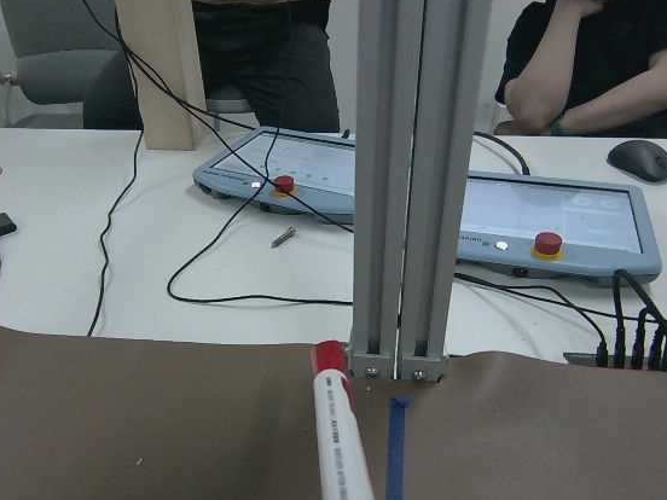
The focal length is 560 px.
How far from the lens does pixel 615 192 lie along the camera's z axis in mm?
659

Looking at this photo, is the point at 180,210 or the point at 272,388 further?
the point at 180,210

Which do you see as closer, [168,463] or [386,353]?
[168,463]

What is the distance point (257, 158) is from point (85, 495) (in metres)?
0.546

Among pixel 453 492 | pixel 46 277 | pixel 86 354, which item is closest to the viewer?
pixel 453 492

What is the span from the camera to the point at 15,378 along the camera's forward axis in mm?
352

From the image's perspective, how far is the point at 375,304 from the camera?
0.317m

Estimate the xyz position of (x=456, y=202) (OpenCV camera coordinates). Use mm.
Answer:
(61, -24, 281)

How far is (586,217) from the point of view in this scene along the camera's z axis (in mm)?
623

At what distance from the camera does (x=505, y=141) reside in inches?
31.26

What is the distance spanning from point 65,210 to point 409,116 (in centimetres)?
62.1

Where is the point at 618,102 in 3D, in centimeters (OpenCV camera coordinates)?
(48.7, -25.4, 98.1)

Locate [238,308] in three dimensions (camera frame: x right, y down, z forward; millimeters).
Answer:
(-94, 58, 551)

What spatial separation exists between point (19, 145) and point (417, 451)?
2.946 ft

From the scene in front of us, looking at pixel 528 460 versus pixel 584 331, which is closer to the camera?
pixel 528 460

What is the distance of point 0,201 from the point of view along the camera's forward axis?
2.559ft

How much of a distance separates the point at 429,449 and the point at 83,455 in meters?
0.187

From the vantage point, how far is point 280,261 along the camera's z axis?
613 millimetres

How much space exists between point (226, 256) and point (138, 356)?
0.895ft

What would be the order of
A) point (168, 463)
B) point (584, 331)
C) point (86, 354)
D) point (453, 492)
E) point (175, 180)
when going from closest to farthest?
point (453, 492)
point (168, 463)
point (86, 354)
point (584, 331)
point (175, 180)

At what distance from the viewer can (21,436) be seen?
0.315 meters

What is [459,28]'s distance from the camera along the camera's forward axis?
24.6 centimetres

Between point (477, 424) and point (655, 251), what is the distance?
0.366m
